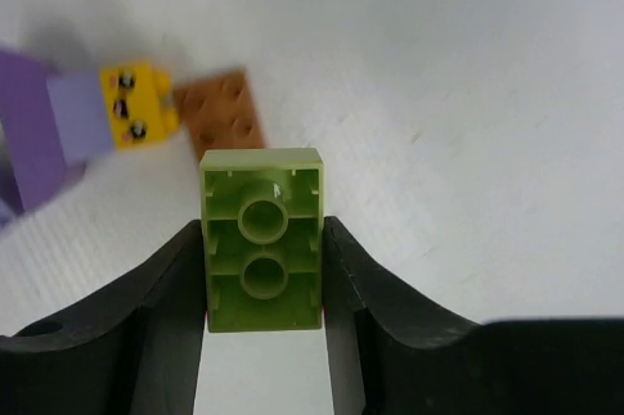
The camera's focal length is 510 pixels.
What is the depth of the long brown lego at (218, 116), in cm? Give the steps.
Actual size ≈ 2.9 cm
Endpoints: (187, 125), (254, 107)
Size in the image = √((254 − 187)² + (125 − 107)²) = 69 px
Distance = focal length × actual size ÷ size in the image = 510 × 2.9 ÷ 69 = 21.4 cm
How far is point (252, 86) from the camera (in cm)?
22.6
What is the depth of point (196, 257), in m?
0.12
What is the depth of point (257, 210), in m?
0.14
